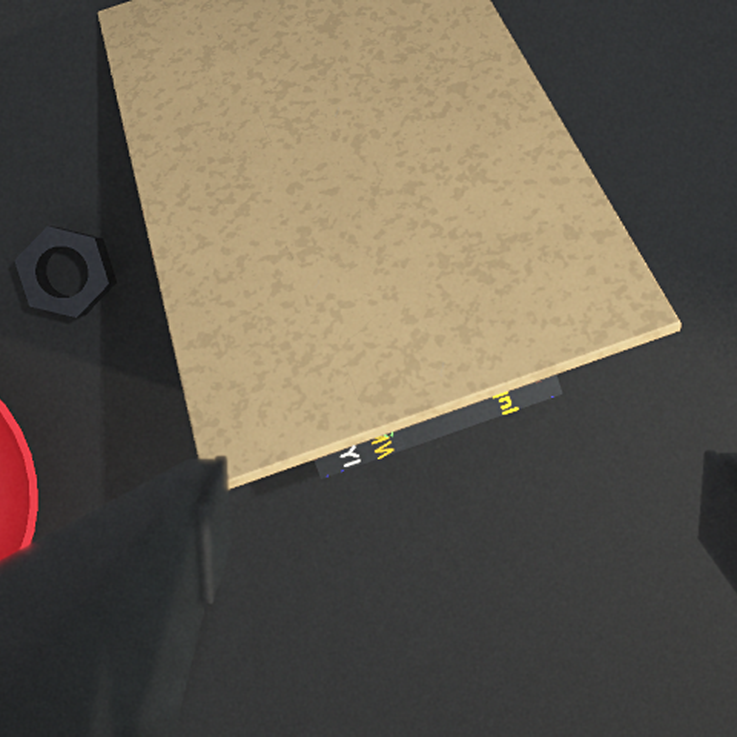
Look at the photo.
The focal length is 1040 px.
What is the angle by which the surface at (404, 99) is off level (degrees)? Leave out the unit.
41
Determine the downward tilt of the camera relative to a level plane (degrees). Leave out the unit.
83
